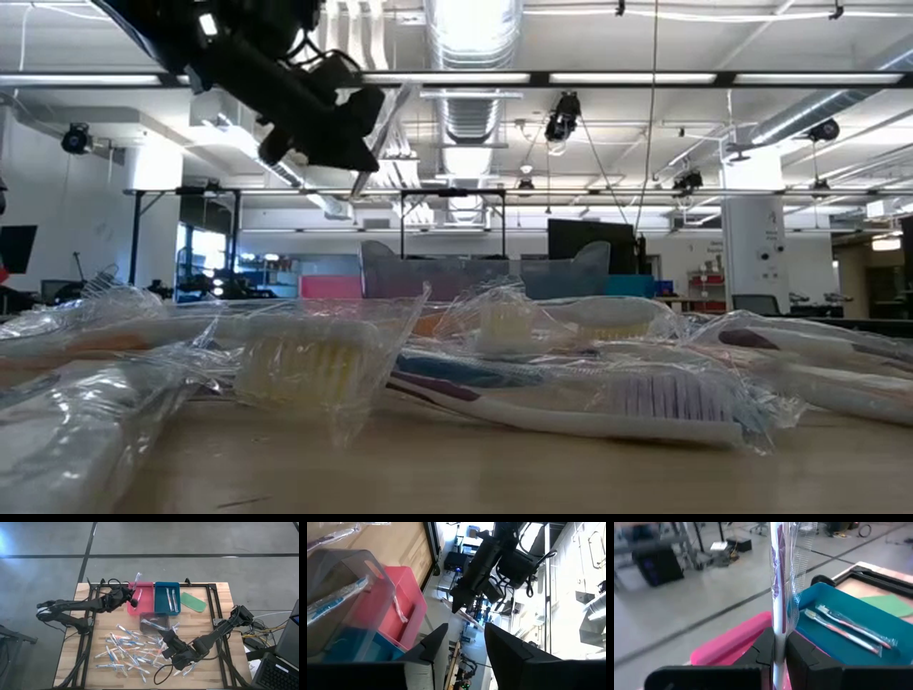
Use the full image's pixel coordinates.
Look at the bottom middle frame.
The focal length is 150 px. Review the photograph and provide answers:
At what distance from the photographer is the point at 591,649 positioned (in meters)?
2.31

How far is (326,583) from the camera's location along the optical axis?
0.27 metres

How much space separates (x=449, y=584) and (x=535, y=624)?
8.518ft

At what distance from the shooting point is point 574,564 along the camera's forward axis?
329.5 cm

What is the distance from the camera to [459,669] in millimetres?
3212

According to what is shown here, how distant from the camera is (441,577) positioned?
3.70 metres

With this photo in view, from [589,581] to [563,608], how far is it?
0.66 metres

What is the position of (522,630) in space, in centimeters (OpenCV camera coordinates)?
(206.5, 81.2, 469.8)

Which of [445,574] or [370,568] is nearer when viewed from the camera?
[370,568]

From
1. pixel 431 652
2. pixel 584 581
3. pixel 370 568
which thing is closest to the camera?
pixel 431 652

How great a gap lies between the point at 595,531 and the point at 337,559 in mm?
4317

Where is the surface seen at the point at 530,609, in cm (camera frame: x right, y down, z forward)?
(227.1, 14.5, 464.4)

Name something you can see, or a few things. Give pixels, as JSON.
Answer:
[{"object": "clear tray", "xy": [354, 582]}]

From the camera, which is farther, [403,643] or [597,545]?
[597,545]

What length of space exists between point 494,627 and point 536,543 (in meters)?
5.04

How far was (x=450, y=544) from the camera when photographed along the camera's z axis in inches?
145.74

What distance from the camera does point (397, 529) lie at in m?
0.43

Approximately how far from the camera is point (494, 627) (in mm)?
94
